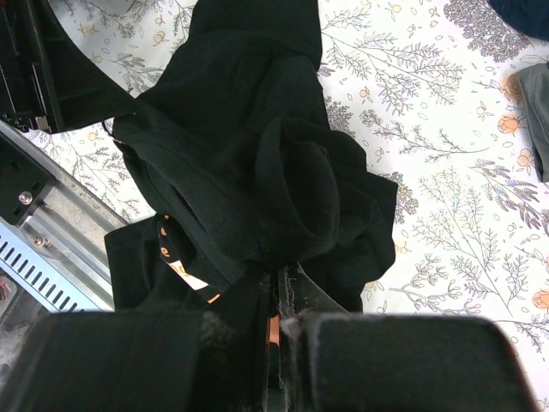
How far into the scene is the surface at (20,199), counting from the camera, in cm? Roughly 36.9 cm
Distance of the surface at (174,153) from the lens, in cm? Roughly 21.7 cm
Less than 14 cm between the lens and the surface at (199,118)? No
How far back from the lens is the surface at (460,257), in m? Roughly 0.329 m
